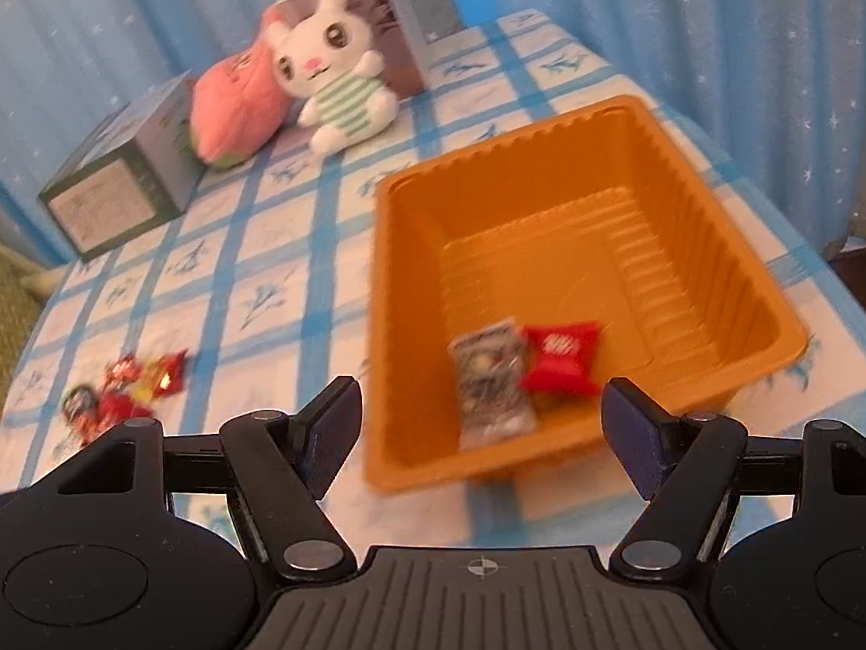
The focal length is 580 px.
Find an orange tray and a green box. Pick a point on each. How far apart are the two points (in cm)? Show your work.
Orange tray: pixel (575, 216), depth ≈ 45.0 cm
Green box: pixel (133, 174), depth ≈ 65.5 cm
Offset in the image plane ≈ 53.3 cm
Depth offset = 65.5 - 45.0 = 20.5 cm
Distance = sqrt(offset in the image plane^2 + depth offset^2) = sqrt(53.3^2 + 20.5^2) = 57.1 cm
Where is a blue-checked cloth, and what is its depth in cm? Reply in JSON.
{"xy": [258, 282], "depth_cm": 52.6}
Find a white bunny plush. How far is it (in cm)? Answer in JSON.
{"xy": [326, 63], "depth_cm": 60.7}
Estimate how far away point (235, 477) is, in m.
0.073
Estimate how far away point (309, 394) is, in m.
0.403
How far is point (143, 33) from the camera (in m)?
0.899
